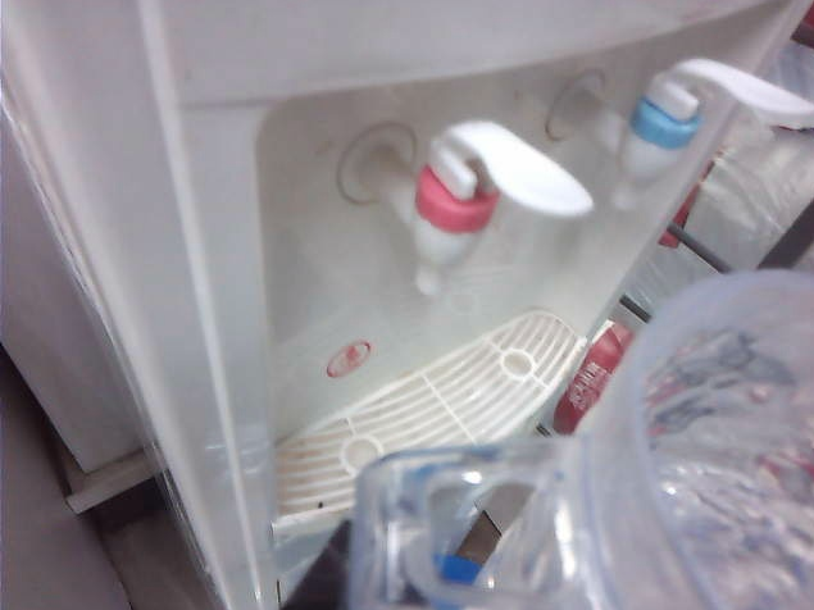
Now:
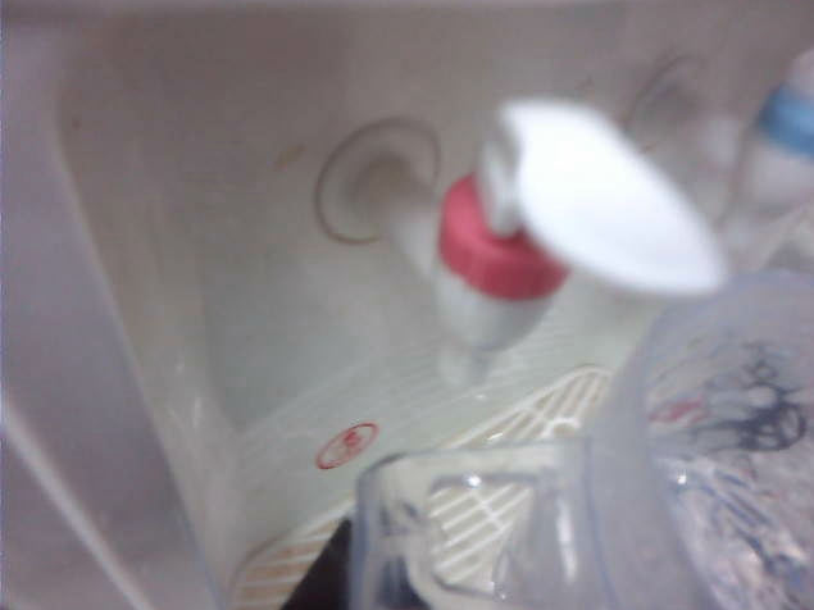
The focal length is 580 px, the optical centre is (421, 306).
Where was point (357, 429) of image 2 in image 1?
[356, 347]
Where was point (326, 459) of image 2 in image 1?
[333, 368]
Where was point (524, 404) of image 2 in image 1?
[485, 338]
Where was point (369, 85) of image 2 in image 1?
[373, 103]
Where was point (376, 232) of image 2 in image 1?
[374, 197]
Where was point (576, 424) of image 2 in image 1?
[525, 354]
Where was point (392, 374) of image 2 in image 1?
[383, 303]
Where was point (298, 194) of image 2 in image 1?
[327, 171]
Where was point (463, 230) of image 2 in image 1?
[430, 192]
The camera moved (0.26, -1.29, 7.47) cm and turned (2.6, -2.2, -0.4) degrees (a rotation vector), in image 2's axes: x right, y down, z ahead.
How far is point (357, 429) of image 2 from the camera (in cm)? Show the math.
Same point in image 1: (356, 347)
Lens distortion: small
With the camera's turn undone = (356, 347) rotated by (-2.6, 2.2, 0.4) degrees = (378, 373)
Parallax in y = 373 - 429 = -56 px
Pixels from centre = 373 - 306 = 67 px
Depth = (focal length * move down - pixels from centre * move ahead) / parallax = (580 * (-1.29) - 67 * 7.47) / (-56) = (-748.2 - 500.49) / (-56) = -1248.69 / (-56) = 22.3 cm
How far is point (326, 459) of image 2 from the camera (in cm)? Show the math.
Same point in image 1: (333, 368)
Lens distortion: small
With the camera's turn undone = (333, 368) rotated by (-2.6, 2.2, 0.4) degrees = (355, 394)
Parallax in y = 394 - 459 = -65 px
Pixels from centre = 394 - 306 = 88 px
Depth = (focal length * move down - pixels from centre * move ahead) / parallax = (580 * (-1.29) - 88 * 7.47) / (-65) = (-748.2 - 657.36) / (-65) = -1405.56 / (-65) = 21.6 cm
